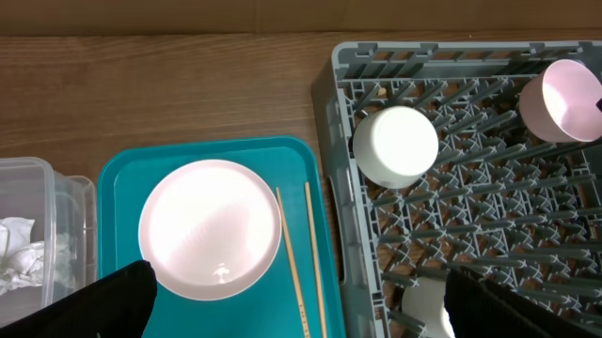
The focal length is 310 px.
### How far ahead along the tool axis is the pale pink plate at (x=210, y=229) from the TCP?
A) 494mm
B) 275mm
B

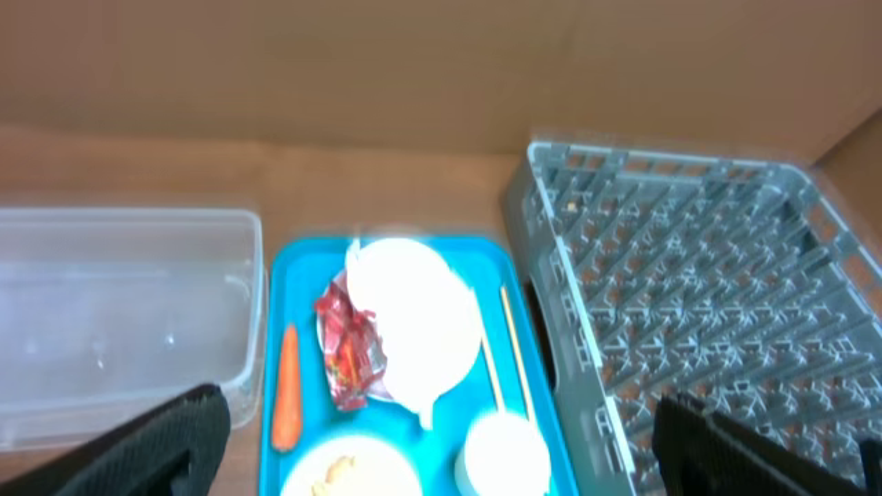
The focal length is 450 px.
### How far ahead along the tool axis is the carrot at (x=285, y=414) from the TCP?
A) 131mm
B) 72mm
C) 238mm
C

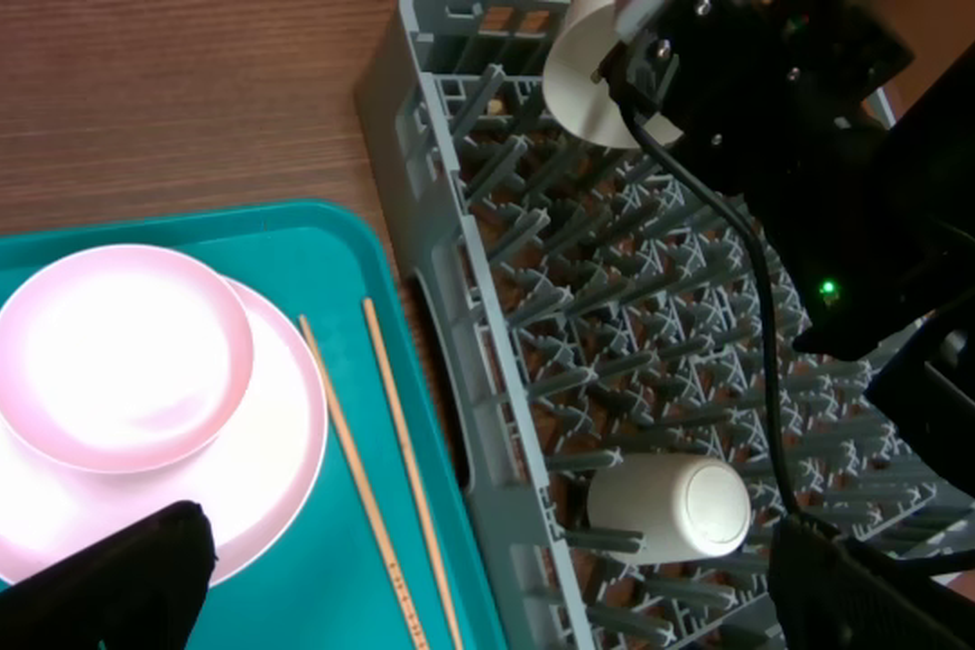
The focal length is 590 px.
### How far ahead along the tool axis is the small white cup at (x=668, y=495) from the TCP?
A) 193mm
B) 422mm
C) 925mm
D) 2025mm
A

